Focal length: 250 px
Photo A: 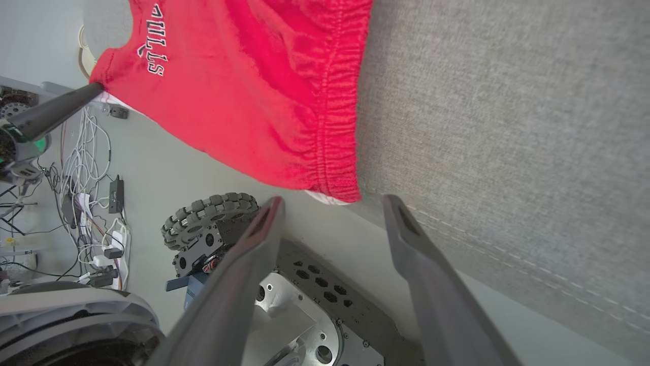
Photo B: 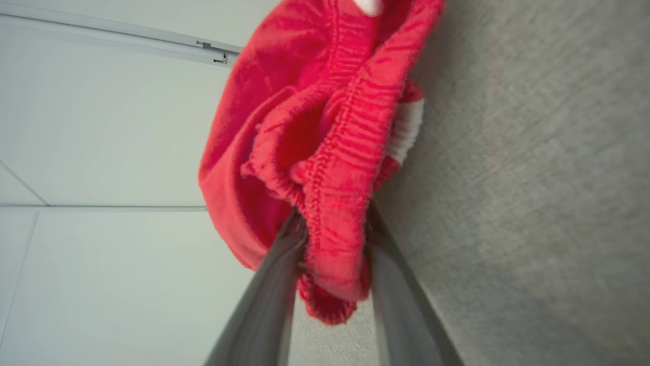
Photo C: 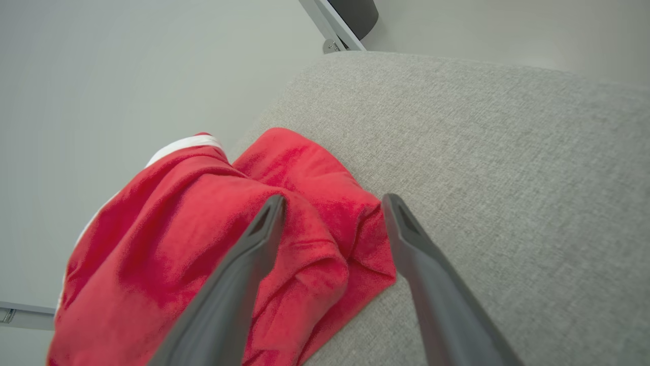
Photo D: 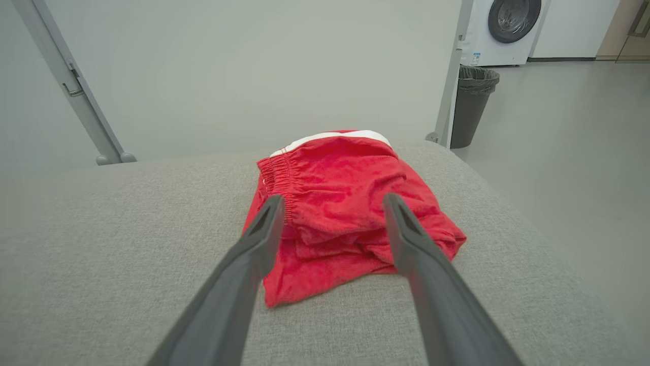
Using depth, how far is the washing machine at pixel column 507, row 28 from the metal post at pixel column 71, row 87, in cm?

268.2 cm

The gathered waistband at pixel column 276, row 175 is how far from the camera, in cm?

22.1 cm

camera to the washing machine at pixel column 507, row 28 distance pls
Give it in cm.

194.1 cm

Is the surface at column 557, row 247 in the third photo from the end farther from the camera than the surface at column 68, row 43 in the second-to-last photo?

nope

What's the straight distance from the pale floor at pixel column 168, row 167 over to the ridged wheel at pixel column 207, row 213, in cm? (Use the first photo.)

45.0 cm

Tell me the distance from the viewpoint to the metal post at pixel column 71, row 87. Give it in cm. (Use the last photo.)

59.0 cm

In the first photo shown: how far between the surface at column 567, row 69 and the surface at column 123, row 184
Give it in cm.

121.2 cm

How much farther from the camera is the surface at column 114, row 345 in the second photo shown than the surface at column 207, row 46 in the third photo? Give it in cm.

40.1 cm

